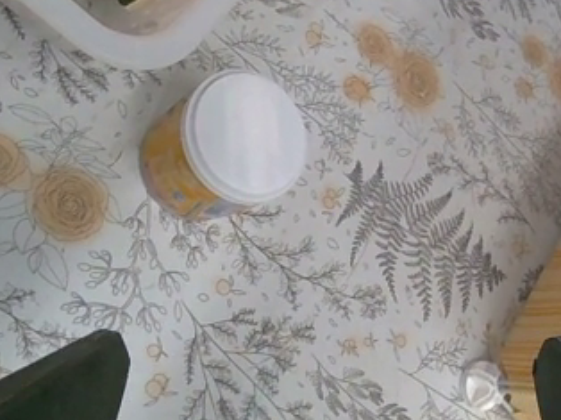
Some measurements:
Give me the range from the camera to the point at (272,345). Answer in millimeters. about 415 millimeters
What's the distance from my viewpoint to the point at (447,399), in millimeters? about 474 millimeters
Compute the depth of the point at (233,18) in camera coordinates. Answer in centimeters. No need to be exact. about 44 centimeters
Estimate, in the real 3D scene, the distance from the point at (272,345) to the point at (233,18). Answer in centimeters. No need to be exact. about 20 centimeters
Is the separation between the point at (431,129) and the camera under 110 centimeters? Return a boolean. true
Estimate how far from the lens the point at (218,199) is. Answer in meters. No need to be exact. about 0.34 meters
